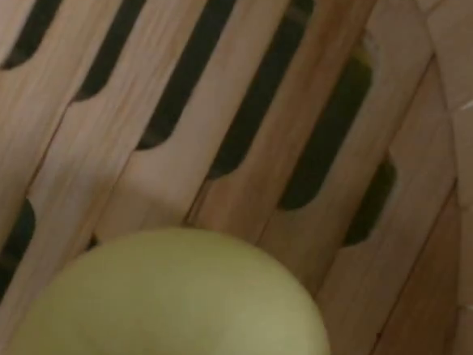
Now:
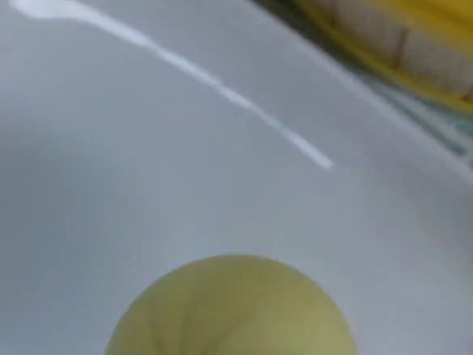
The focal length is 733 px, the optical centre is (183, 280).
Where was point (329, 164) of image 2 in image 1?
out of view
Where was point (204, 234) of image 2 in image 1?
out of view
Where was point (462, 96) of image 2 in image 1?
out of view
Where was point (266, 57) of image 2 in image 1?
out of view
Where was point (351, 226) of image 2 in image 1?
out of view
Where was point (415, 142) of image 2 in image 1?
out of view
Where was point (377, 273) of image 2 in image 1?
out of view
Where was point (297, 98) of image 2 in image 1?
out of view
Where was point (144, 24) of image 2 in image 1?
out of view
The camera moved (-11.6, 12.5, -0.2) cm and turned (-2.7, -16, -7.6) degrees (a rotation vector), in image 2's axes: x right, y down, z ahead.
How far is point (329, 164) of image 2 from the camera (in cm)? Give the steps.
Match in image 1: out of view, so can't triangulate
Depth ≈ 19.5 cm
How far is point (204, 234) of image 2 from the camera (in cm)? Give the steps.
Match in image 1: out of view, so can't triangulate
Depth ≈ 20.9 cm
